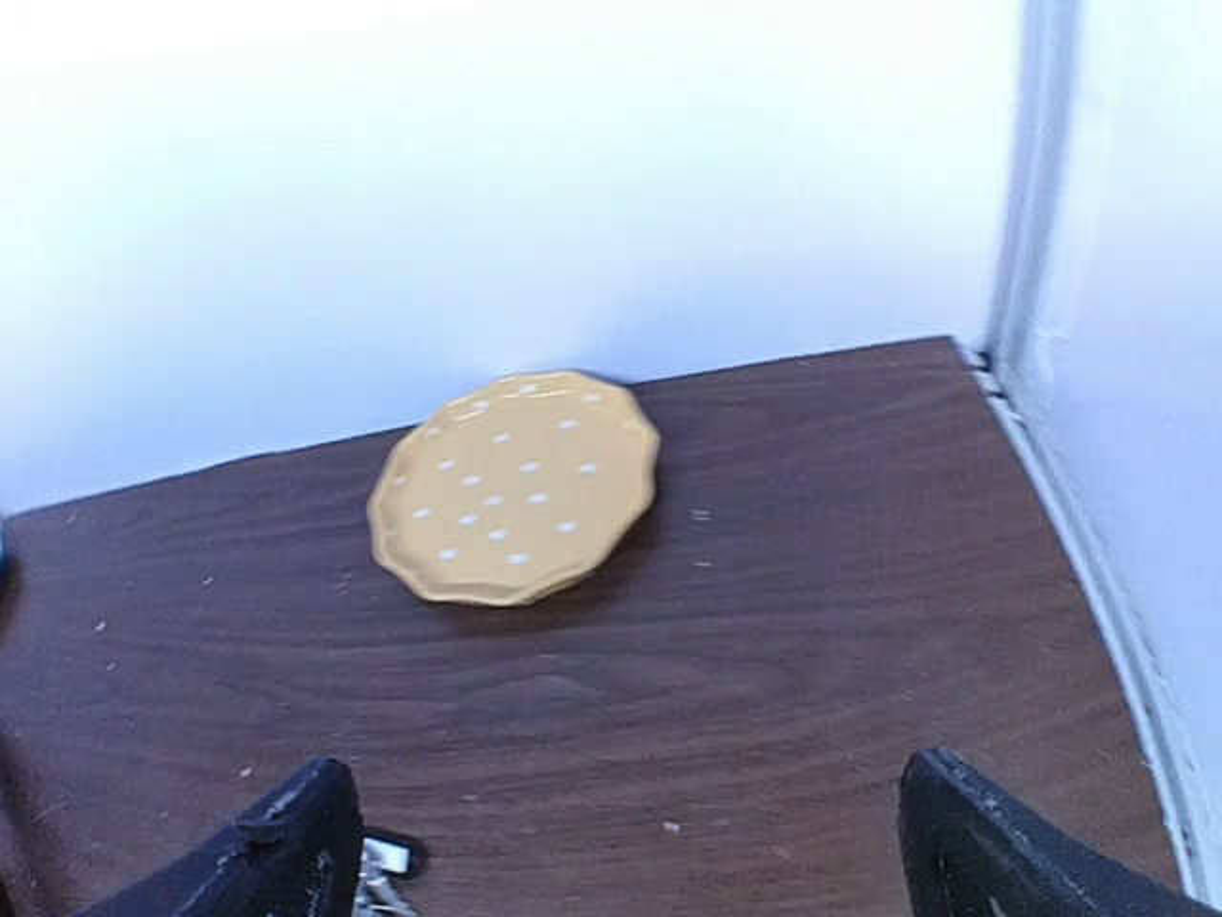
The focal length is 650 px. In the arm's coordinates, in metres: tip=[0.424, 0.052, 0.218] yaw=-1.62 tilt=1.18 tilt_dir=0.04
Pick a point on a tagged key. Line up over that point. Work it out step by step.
Tagged key: at (390, 864)
Where the gripper would land: (734, 894)
Gap right in the picture: about -0.176 m
Gap up in the picture: about 0.014 m
Picture right, in the arm's axes = (cos(yaw), sin(yaw)) = (cos(-1.62), sin(-1.62)) = (-0.049, -0.999)
Picture up, in the arm's axes = (-sin(yaw), cos(yaw)) = (0.999, -0.049)
Move = gap right * picture right + gap up * picture up = -0.176 * (-0.049, -0.999) + 0.014 * (0.999, -0.049) = (0.023, 0.175) m
Goal = tip + move = (0.424, 0.052) + (0.023, 0.175) = (0.447, 0.227) m
Length of the move = sqrt(0.023^2 + 0.175^2) = 0.177 m
Already lined up (within 0.02 m)? 0.177 >= 0.02, so no
